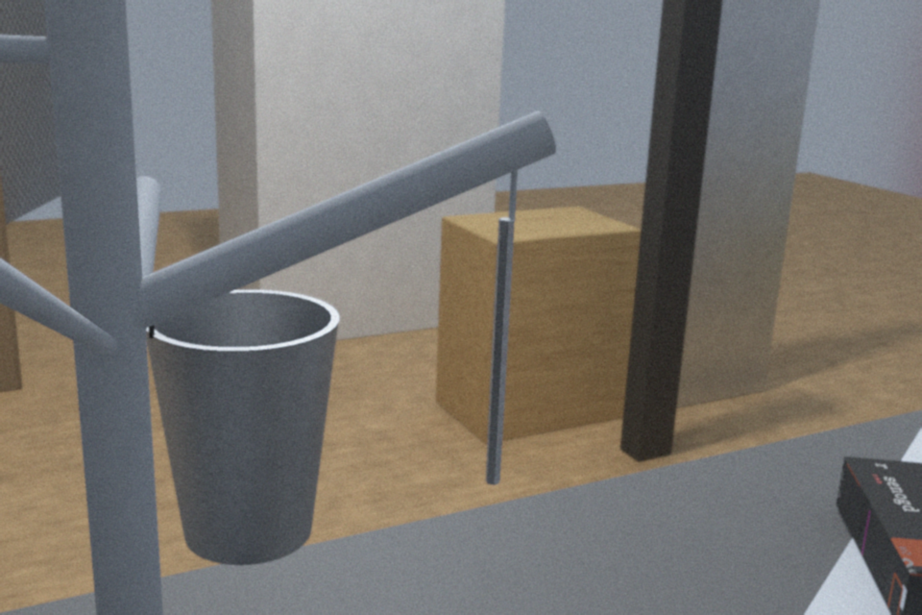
* **sensor-to-spot at pixel (149, 307) distance (mm):** 242
* **the cup at pixel (245, 419) depth (mm):** 371
* **greater camera distance (the spot at pixel (155, 400), the spot at pixel (245, 455)):** spot at pixel (155, 400)
* **the spot at pixel (576, 394) vs the spot at pixel (502, 132) nearer:** spot at pixel (502, 132)
